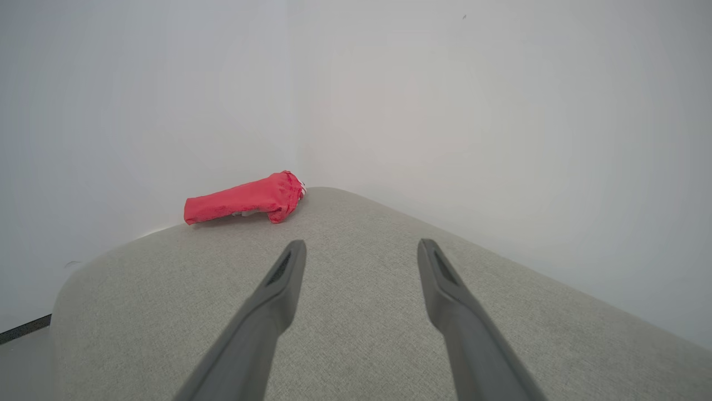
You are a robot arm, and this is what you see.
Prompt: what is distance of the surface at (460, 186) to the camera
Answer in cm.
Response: 58.0 centimeters

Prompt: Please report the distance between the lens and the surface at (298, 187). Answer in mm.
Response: 510 millimeters

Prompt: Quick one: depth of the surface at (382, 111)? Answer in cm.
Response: 65.8 centimeters

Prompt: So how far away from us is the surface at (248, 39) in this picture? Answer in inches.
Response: 31.4 inches

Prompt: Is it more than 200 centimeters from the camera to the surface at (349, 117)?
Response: no

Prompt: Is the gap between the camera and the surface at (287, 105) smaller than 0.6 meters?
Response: no

